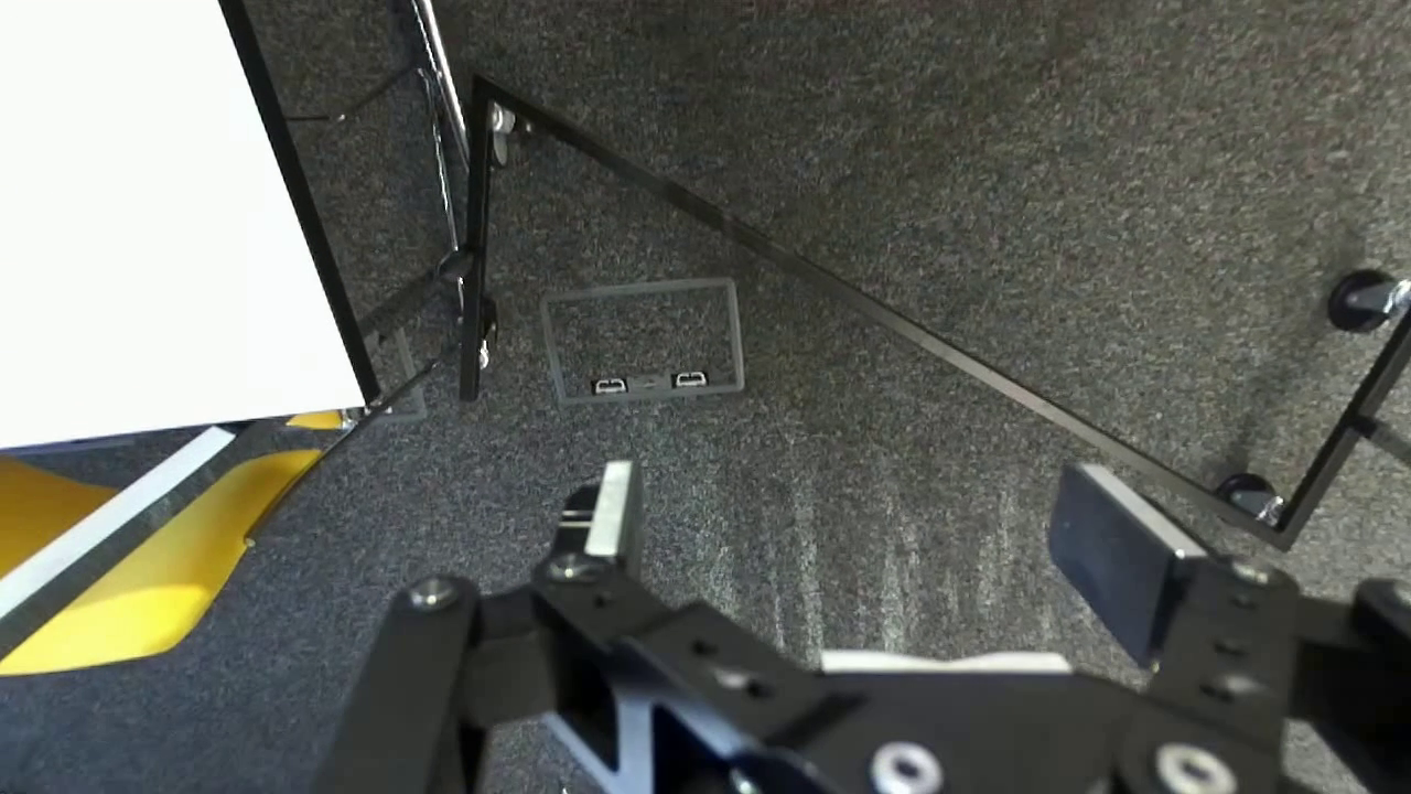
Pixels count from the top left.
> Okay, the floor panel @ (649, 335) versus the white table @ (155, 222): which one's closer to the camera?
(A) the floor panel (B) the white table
B
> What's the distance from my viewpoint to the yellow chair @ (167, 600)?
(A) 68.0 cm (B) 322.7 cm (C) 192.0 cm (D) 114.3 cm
A
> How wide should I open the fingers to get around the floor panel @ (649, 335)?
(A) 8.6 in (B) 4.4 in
A
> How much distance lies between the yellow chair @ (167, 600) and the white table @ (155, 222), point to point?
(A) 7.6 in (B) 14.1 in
B
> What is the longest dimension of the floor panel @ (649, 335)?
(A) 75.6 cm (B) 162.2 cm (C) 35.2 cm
C
